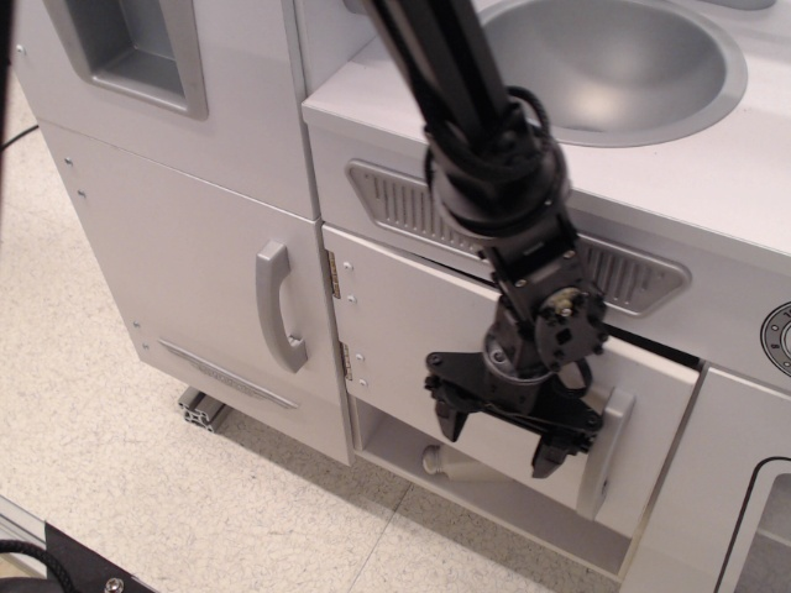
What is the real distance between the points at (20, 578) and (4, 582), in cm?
0.5
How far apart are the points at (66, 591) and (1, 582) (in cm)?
2.3
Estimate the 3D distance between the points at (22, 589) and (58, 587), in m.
0.012
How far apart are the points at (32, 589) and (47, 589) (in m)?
0.005
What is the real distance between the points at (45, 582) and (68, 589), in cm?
0.9
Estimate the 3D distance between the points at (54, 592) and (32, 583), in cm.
0.9
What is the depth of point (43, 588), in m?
0.256
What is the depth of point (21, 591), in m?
0.256
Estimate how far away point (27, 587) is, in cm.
25.6
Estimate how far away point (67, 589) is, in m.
0.256
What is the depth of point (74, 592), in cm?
25.5
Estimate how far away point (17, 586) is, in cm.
25.7
